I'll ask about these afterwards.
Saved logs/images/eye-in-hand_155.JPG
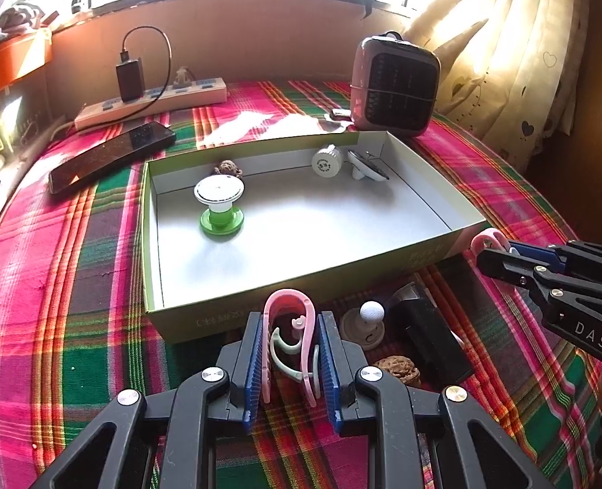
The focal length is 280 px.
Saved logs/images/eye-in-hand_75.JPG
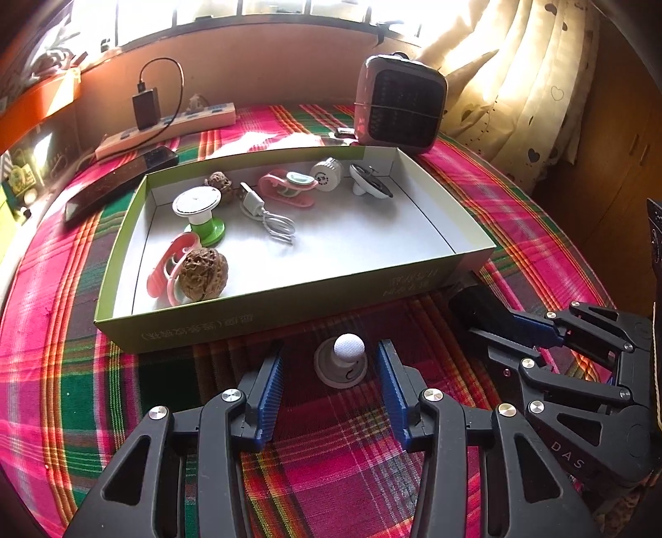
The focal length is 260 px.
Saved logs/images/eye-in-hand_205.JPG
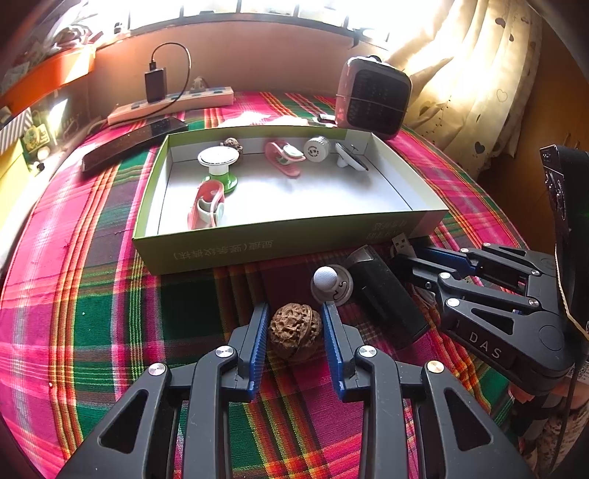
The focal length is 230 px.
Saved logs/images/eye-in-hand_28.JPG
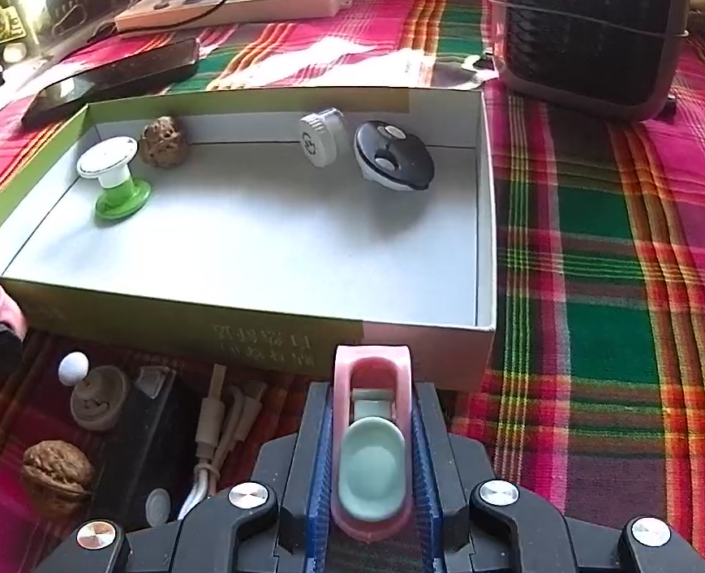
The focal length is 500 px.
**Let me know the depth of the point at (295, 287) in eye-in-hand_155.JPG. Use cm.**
Estimated at 13.9 cm.

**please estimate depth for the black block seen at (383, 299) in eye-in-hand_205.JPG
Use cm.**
About 12.3 cm from the camera.

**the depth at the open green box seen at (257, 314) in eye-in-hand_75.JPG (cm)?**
Depth: 11.4 cm.

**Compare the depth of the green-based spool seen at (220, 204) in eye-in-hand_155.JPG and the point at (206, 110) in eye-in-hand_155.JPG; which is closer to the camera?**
The green-based spool seen at (220, 204) in eye-in-hand_155.JPG, it seems.

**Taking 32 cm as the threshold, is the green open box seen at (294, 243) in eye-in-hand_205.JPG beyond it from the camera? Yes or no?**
no

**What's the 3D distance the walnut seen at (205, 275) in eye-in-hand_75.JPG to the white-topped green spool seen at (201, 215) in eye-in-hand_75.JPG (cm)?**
Straight line: 5.2 cm.

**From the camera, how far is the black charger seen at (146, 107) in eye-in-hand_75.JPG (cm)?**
Close to 24.8 cm.

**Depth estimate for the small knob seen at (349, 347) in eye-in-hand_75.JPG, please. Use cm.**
About 10.0 cm from the camera.

